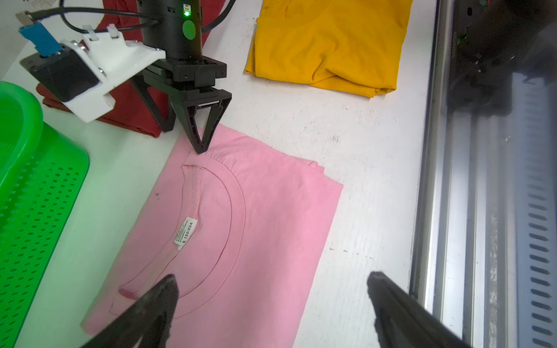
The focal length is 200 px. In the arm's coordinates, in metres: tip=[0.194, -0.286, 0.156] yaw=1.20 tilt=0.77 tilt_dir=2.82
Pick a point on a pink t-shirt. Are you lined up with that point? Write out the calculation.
Pink t-shirt: pixel (260, 197)
Where the gripper would land if lowered vertically: (280, 255)
Gap right in the picture: about -0.026 m
Gap up in the picture: about 0.064 m
Picture right, in the arm's axes = (cos(yaw), sin(yaw)) = (cos(1.20), sin(1.20)) = (0.362, 0.932)
Picture up, in the arm's axes = (-sin(yaw), cos(yaw)) = (-0.932, 0.362)
Move = gap right * picture right + gap up * picture up = -0.026 * (0.362, 0.932) + 0.064 * (-0.932, 0.362) = (-0.069, -0.001) m
Target = tip + move = (0.194, -0.286) + (-0.069, -0.001) = (0.125, -0.287) m
Length of the move = sqrt((-0.069)^2 + (-0.001)^2) = 0.069 m
Lined up (within 0.02 m)? 0.069 >= 0.02, so no
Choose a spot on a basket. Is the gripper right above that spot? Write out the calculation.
Basket: pixel (43, 163)
Where the gripper would land if lowered vertically: (280, 255)
Gap right in the picture: about -0.264 m
Gap up in the picture: about 0.093 m
Picture right, in the arm's axes = (cos(yaw), sin(yaw)) = (cos(1.20), sin(1.20)) = (0.362, 0.932)
Picture up, in the arm's axes = (-sin(yaw), cos(yaw)) = (-0.932, 0.362)
Move = gap right * picture right + gap up * picture up = -0.264 * (0.362, 0.932) + 0.093 * (-0.932, 0.362) = (-0.182, -0.212) m
Target = tip + move = (0.194, -0.286) + (-0.182, -0.212) = (0.012, -0.498) m
Length of the move = sqrt((-0.182)^2 + (-0.212)^2) = 0.279 m
Lined up (within 0.02 m)? 0.279 >= 0.02, so no
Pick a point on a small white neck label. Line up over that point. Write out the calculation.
Small white neck label: pixel (188, 226)
Where the gripper would land if lowered vertically: (280, 255)
Gap right in the picture: about -0.113 m
Gap up in the picture: about 0.031 m
Picture right, in the arm's axes = (cos(yaw), sin(yaw)) = (cos(1.20), sin(1.20)) = (0.362, 0.932)
Picture up, in the arm's axes = (-sin(yaw), cos(yaw)) = (-0.932, 0.362)
Move = gap right * picture right + gap up * picture up = -0.113 * (0.362, 0.932) + 0.031 * (-0.932, 0.362) = (-0.070, -0.094) m
Target = tip + move = (0.194, -0.286) + (-0.070, -0.094) = (0.124, -0.380) m
Length of the move = sqrt((-0.070)^2 + (-0.094)^2) = 0.117 m
Lined up before the move (within 0.02 m)? 0.117 >= 0.02, so no
